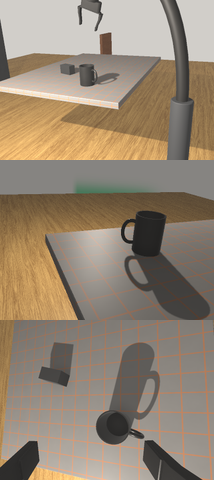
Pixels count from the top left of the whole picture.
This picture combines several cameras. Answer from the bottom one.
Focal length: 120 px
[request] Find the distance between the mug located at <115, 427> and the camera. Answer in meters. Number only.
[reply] 0.388
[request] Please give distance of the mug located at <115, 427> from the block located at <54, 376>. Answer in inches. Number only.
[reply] 10.7
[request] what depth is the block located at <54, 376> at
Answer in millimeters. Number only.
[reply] 400
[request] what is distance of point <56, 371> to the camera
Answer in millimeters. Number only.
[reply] 400
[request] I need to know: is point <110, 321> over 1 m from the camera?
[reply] no
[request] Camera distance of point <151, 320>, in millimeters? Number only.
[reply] 406
